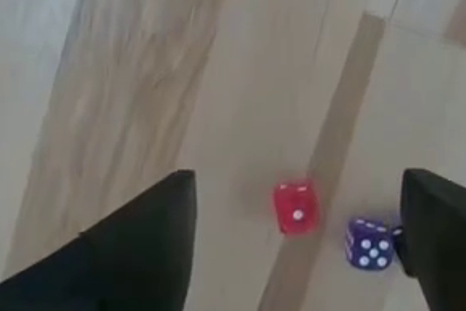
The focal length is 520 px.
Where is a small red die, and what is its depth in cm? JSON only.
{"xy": [295, 203], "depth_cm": 17.2}
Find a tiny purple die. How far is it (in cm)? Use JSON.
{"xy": [368, 239], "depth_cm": 17.3}
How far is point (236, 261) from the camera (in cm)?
18.4
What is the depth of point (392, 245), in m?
0.175
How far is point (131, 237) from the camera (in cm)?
7.3
